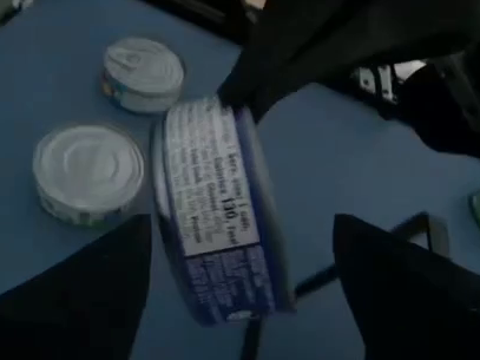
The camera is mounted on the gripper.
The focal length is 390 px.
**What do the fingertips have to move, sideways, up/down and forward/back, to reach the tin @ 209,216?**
Left by 1.0cm; up by 0.4cm; forward by 0.1cm

